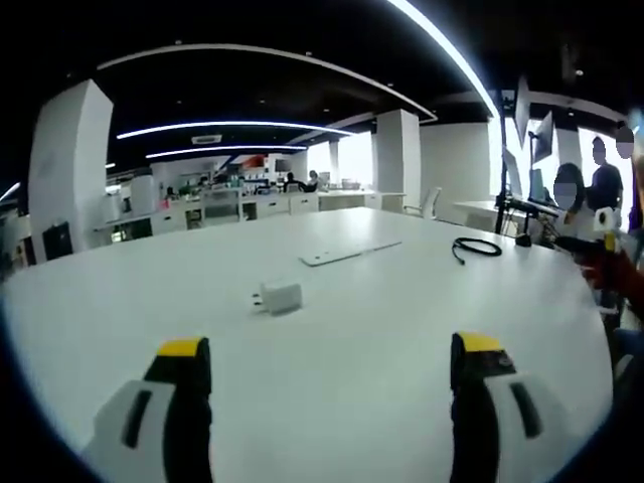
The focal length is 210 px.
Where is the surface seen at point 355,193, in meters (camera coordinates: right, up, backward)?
(0.439, 0.776, -3.221)

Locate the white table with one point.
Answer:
(382, 332)

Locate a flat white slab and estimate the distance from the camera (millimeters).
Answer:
(347,252), 495 millimeters

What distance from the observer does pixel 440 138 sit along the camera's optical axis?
14.806 feet

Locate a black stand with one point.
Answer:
(503, 171)

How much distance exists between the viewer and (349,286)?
33.9 cm

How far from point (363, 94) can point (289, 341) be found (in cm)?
465.8

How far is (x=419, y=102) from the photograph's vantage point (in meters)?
3.584

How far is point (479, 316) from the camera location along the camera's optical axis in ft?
0.749

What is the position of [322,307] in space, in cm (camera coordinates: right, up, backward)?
(-0.6, -8.5, -28.2)

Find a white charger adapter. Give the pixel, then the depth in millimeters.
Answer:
[280,297], 259 millimeters

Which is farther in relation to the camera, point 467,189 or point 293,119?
point 293,119

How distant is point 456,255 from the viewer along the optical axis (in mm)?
448

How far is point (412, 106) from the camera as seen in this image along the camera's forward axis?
12.715 ft

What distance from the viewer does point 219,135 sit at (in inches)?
192.89

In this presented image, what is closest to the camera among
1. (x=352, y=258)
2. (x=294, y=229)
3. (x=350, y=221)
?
(x=352, y=258)

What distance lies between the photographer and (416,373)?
0.161 m

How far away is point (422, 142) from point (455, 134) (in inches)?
41.30

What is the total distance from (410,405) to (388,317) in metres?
0.131

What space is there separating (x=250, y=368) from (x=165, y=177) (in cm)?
711.2

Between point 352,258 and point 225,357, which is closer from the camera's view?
point 225,357

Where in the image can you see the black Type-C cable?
[477, 247]
